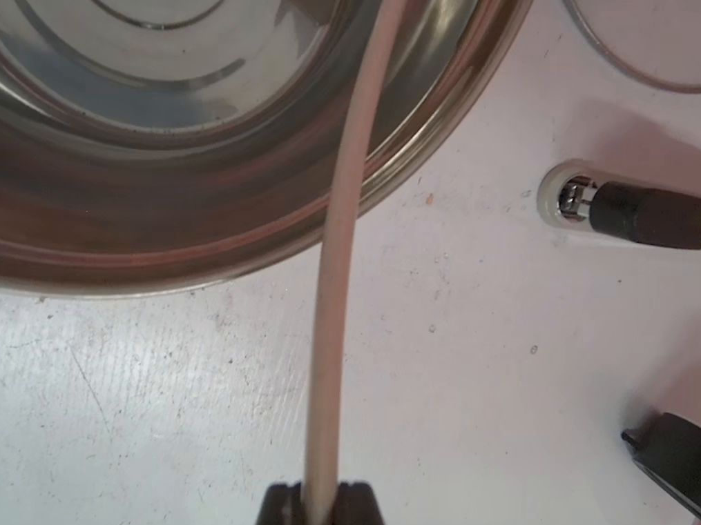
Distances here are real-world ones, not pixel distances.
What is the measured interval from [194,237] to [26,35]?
0.482 feet

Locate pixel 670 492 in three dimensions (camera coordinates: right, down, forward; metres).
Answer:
(0.218, 0.146, 0.331)

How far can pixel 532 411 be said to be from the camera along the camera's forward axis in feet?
1.103

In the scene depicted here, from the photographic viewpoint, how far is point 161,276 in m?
0.133

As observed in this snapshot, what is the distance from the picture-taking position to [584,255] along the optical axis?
0.313m

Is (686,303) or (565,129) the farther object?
(686,303)

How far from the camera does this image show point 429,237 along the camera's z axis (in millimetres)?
283

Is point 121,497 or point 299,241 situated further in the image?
point 121,497

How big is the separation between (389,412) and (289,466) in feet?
0.237

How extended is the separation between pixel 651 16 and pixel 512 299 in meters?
0.177

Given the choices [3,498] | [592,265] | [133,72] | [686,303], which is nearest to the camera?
[133,72]

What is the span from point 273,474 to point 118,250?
21.0cm

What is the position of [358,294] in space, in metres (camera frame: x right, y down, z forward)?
(0.004, 0.017, 0.281)

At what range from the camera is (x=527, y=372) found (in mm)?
327

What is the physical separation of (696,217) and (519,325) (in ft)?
0.369

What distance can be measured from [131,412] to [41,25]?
194 mm

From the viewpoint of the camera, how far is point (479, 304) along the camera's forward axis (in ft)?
0.995

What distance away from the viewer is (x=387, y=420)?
31.0cm

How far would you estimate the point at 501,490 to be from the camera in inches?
13.72

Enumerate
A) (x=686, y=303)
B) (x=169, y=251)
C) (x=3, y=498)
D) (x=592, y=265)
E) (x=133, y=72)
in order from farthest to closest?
(x=686, y=303)
(x=592, y=265)
(x=3, y=498)
(x=133, y=72)
(x=169, y=251)

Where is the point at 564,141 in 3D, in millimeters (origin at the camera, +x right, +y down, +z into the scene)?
(130, -70, 287)

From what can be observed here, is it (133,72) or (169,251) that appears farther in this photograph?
(133,72)

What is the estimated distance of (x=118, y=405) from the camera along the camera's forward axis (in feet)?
0.866
